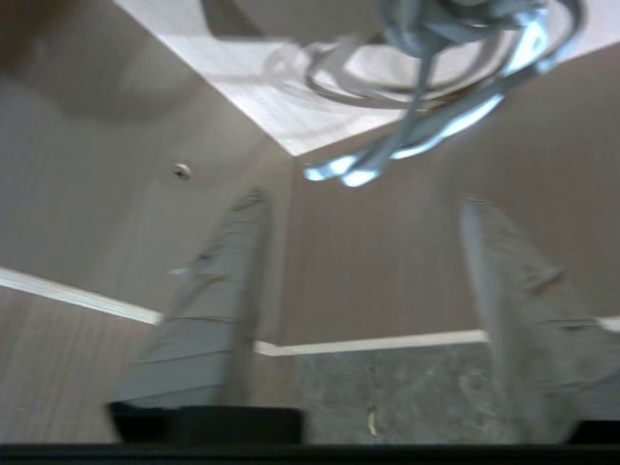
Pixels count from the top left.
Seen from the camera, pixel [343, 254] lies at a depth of 0.21 m.
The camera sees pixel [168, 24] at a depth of 0.19 m.
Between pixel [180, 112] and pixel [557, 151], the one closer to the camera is pixel [557, 151].
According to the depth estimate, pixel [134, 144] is 0.18 m from the camera.
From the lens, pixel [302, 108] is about 0.22 m away.
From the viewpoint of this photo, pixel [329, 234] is 0.22 m away.
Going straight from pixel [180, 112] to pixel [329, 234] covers 0.09 m.
